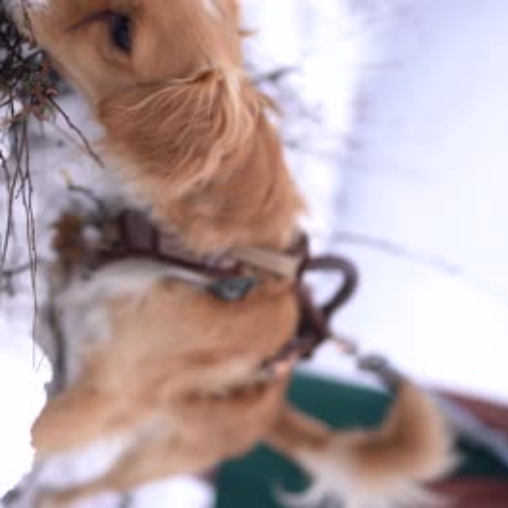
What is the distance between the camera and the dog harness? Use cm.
60.9 cm
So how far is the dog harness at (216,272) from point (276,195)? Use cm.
6.6 cm
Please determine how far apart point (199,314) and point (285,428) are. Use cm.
26.9 cm
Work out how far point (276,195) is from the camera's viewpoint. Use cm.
61.2 cm
